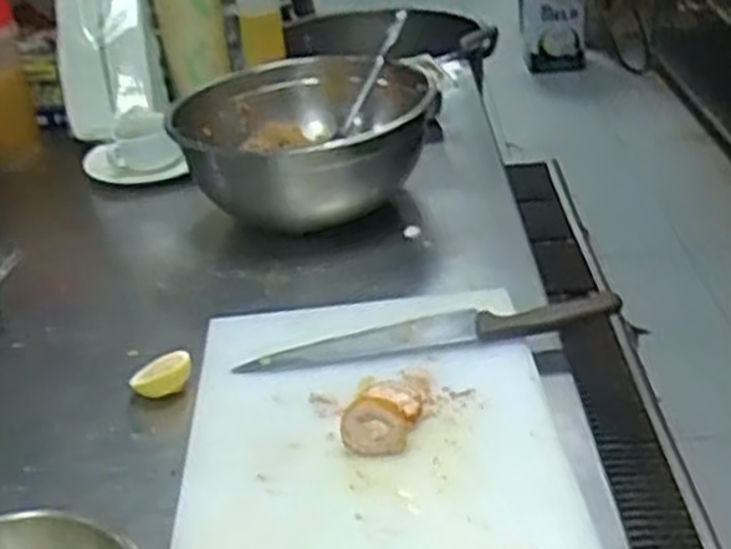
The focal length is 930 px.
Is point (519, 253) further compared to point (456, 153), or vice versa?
point (456, 153)

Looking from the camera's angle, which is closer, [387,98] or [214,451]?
[214,451]

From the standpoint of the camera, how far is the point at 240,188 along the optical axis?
1.088 meters

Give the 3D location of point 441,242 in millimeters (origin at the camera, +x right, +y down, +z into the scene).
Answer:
(94, -40, 1154)

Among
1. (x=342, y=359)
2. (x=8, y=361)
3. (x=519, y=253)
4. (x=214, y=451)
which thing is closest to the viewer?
(x=214, y=451)

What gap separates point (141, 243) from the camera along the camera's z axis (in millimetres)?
1250

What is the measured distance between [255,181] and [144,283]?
0.196 m

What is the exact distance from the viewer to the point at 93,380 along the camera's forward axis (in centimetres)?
93.7

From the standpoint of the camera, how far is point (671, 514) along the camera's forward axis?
6.720 feet

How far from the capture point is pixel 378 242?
3.763ft

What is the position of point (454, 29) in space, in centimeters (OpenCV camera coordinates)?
(17.7, -48.9, 186.5)

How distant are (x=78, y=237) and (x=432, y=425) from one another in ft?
2.202

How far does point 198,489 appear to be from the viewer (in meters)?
0.739

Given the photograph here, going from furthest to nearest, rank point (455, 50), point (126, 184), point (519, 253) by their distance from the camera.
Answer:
point (455, 50), point (126, 184), point (519, 253)

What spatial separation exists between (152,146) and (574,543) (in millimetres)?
939

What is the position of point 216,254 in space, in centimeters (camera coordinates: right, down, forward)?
(-18.8, -2.5, 118.2)

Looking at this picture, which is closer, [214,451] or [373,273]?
[214,451]

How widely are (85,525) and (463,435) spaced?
30.8 centimetres

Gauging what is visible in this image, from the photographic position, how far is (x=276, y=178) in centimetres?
107.4

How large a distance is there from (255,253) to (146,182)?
32.2 centimetres

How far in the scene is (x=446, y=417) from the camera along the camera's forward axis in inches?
31.58

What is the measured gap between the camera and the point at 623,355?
98.04 inches

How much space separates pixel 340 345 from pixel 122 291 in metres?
0.338
